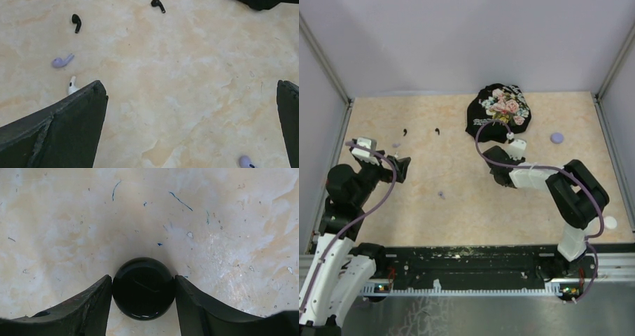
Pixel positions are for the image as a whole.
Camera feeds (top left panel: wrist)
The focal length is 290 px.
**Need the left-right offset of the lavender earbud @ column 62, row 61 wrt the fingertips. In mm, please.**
left 192

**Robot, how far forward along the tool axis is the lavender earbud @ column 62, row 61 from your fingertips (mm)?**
182

